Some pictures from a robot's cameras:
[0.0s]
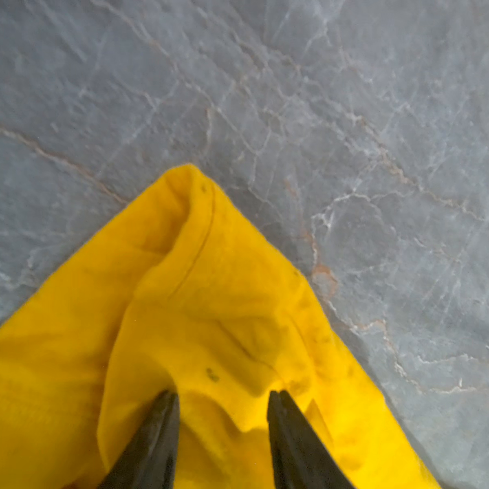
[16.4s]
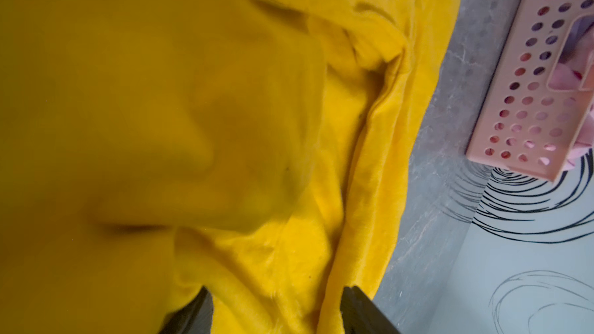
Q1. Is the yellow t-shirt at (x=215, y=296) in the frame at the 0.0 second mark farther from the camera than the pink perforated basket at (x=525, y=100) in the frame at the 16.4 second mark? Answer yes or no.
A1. No

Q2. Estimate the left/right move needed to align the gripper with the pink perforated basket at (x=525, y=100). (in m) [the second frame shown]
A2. 0.285 m right

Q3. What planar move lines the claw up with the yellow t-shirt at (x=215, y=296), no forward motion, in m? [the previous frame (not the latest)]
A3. 0.002 m left, 0.036 m up

